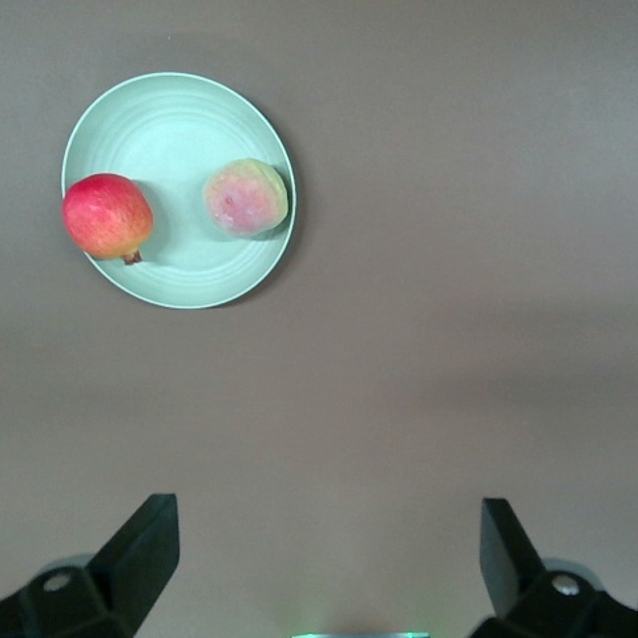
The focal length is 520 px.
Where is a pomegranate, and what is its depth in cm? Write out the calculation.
Location: (106, 213)
Endpoints: (99, 259), (115, 174)
Span in pixels = √((115 - 99)² + (259 - 174)²) = 86 px
Actual span ≈ 8.3 cm
Depth = focal length × actual span / span in pixels = 520 × 8.3 / 86 = 50.2 cm
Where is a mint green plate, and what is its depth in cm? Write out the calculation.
Location: (162, 129)
Endpoints: (136, 78), (226, 302)
Span in pixels = √((226 - 136)² + (302 - 78)²) = 241 px
Actual span ≈ 22.7 cm
Depth = focal length × actual span / span in pixels = 520 × 22.7 / 241 = 49.0 cm
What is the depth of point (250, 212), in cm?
46.9
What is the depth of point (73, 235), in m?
0.487
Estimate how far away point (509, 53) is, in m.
0.505
